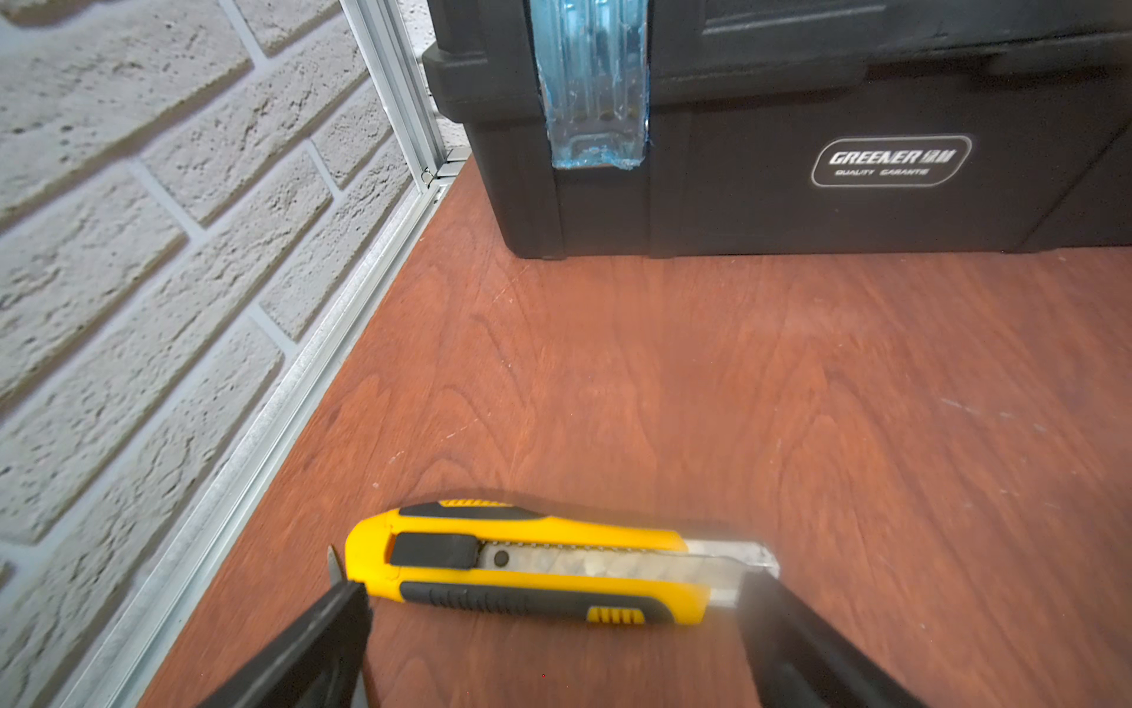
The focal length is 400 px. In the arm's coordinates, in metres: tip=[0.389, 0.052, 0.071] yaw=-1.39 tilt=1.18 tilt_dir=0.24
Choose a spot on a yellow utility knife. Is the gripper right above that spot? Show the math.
Yellow utility knife: at (540, 561)
Spot straight below the gripper: (582, 620)
Error right in the image ≈ -0.014 m
Error up in the image ≈ 0.018 m
Image right, in the arm's axes = (cos(yaw), sin(yaw)) = (cos(-1.39), sin(-1.39)) = (0.180, -0.984)
Image up, in the arm's axes = (-sin(yaw), cos(yaw)) = (0.984, 0.180)
Move = error right × image right + error up × image up = -0.014 × (0.180, -0.984) + 0.018 × (0.984, 0.180) = (0.015, 0.017) m
Target = tip + move = (0.389, 0.052) + (0.015, 0.017) = (0.404, 0.069) m
Length of the move = √(0.015² + 0.017²) = 0.023 m
Lined up (within 0.02 m)? 0.023 ≥ 0.02, so no
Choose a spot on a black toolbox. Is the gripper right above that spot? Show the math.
Black toolbox: at (797, 153)
Spot straight below the gripper: (582, 620)
Error right in the image ≈ 0.113 m
Error up in the image ≈ 0.163 m
Image right, in the arm's axes = (cos(yaw), sin(yaw)) = (cos(-1.39), sin(-1.39)) = (0.180, -0.984)
Image up, in the arm's axes = (-sin(yaw), cos(yaw)) = (0.984, 0.180)
Move = error right × image right + error up × image up = 0.113 × (0.180, -0.984) + 0.163 × (0.984, 0.180) = (0.181, -0.082) m
Target = tip + move = (0.389, 0.052) + (0.181, -0.082) = (0.570, -0.030) m
Length of the move = √(0.181² + (-0.082)²) = 0.199 m
Lined up (within 0.02 m)? 0.199 ≥ 0.02, so no
